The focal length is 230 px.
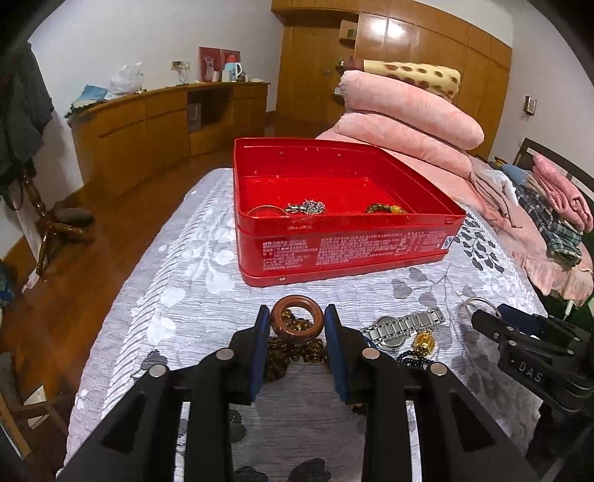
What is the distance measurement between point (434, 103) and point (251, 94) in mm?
1998

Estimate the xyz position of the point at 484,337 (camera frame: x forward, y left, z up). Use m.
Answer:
(0.161, -0.191, -0.087)

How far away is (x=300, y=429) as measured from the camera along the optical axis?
10.7 cm

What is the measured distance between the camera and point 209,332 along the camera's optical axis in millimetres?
151

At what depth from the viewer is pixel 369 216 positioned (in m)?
0.166

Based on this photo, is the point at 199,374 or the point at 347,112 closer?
the point at 199,374

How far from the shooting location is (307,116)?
3.304m

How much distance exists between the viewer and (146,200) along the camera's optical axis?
1.148 meters

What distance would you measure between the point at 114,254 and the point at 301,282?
1.056m

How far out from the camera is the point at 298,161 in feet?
1.143

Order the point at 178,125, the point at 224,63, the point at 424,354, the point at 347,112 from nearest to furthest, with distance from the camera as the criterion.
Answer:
the point at 424,354 → the point at 347,112 → the point at 178,125 → the point at 224,63

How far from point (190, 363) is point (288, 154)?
0.315 metres

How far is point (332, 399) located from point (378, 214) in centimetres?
13.8

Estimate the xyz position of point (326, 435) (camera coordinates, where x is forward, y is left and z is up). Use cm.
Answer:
(10.5, -1.8, -11.1)

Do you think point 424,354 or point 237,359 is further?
point 424,354

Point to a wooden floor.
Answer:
(95, 242)

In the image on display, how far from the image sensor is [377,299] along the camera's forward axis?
19.3cm

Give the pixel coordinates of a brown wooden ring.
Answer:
(297, 336)

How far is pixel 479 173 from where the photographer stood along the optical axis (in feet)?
2.511

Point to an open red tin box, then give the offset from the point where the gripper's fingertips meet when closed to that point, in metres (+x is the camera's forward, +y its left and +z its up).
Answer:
[334,244], offset (0.045, -0.030, 0.041)

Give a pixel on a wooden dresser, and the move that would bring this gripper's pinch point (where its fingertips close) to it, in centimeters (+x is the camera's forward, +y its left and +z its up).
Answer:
(149, 125), offset (92.7, 94.0, 84.1)
